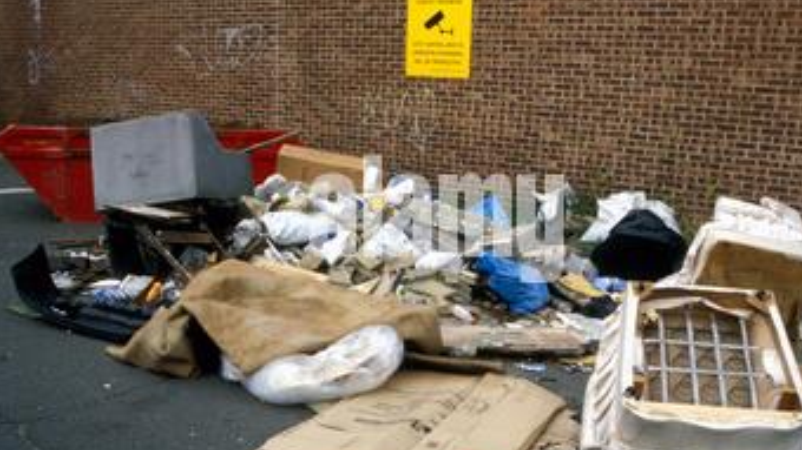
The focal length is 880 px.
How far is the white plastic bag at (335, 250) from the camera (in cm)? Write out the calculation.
Opposite edges: (321, 260), (356, 235)
Real span ≈ 33.8 cm
Apparent span = √((356 - 321)² + (260 - 235)²) = 43 px
Distance from the camera = focal length × real span / apparent span = 880 × 33.8 / 43 = 691.7 cm
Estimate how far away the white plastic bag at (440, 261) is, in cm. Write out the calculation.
Opposite edges: (414, 267), (460, 254)
Real span ≈ 35.7 cm
Apparent span = √((460 - 414)² + (267 - 254)²) = 48 px
Distance from the camera = focal length × real span / apparent span = 880 × 35.7 / 48 = 654.5 cm
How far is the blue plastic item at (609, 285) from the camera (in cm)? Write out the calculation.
Opposite edges: (593, 283), (625, 286)
Real span ≈ 25.7 cm
Apparent span = √((625 - 593)² + (286 - 283)²) = 32 px
Distance from the camera = focal length × real span / apparent span = 880 × 25.7 / 32 = 706.8 cm
